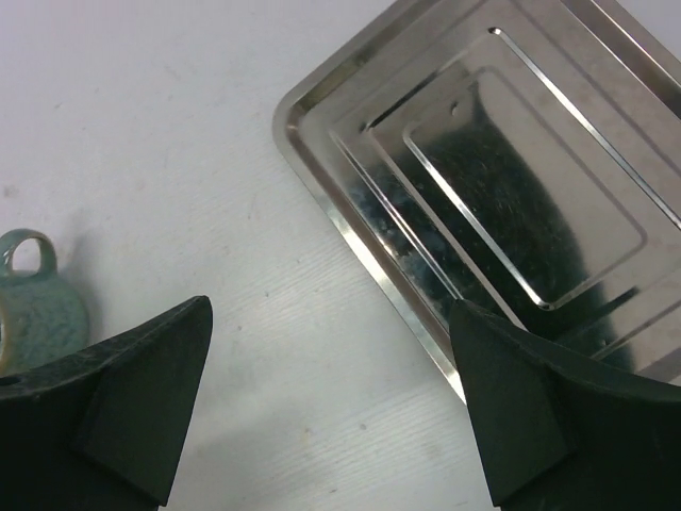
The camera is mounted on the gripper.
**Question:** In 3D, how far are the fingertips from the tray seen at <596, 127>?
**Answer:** 10.6 inches.

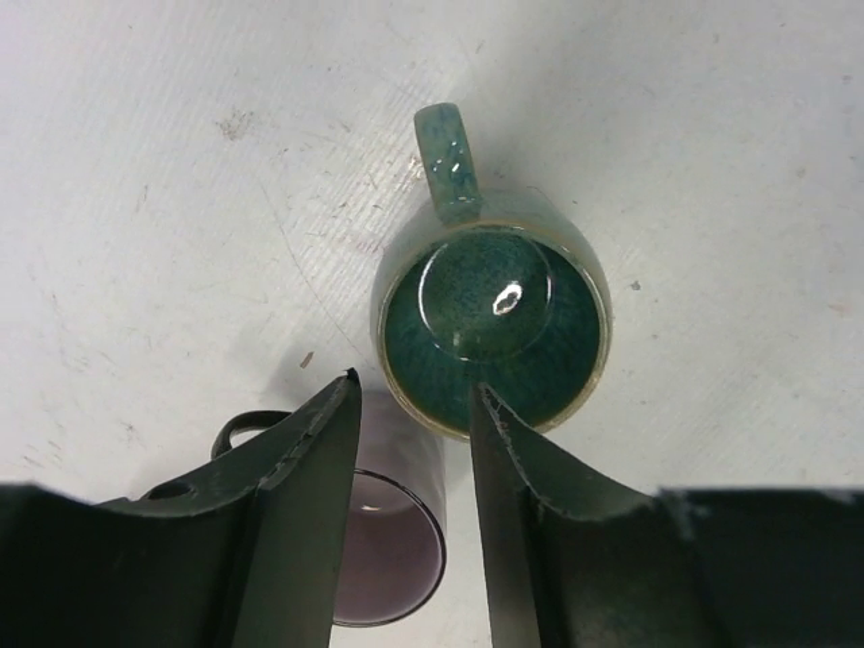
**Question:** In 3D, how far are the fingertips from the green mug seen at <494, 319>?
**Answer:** 5.5 inches.

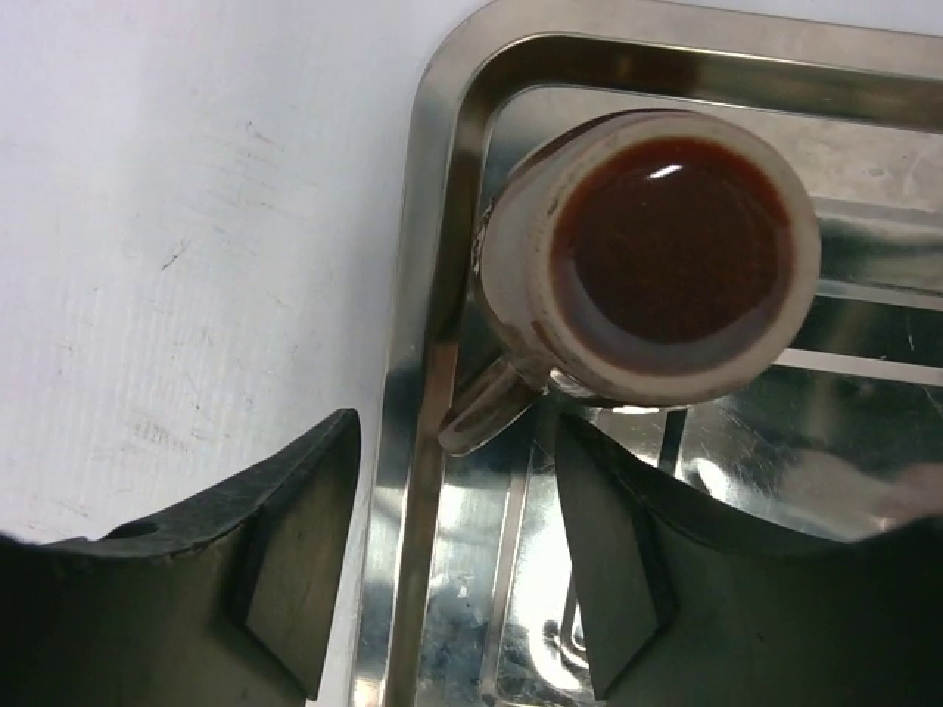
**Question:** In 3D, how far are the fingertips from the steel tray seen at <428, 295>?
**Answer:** 1.5 inches.

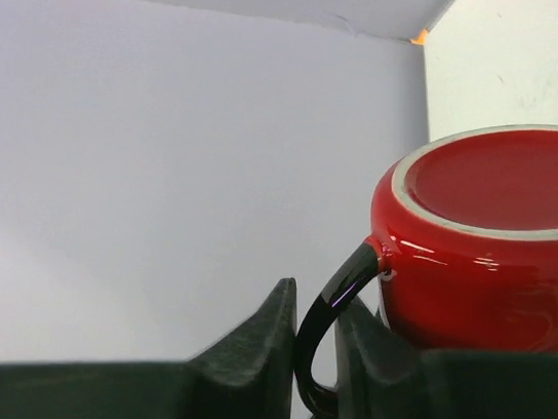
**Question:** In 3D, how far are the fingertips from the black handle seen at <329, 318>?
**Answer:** 1.1 inches.

